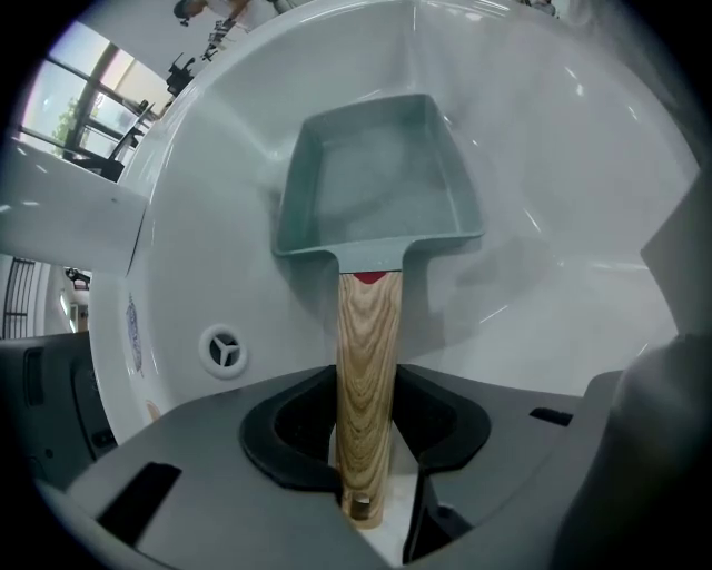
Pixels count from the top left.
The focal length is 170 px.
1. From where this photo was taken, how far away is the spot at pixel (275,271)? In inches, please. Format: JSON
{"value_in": 4.8}
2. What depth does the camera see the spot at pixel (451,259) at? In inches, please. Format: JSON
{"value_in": 4.7}
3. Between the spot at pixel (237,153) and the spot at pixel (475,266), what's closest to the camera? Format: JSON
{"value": "spot at pixel (475,266)"}
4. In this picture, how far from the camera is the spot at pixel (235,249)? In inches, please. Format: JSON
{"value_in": 3.8}
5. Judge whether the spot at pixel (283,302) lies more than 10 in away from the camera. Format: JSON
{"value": false}
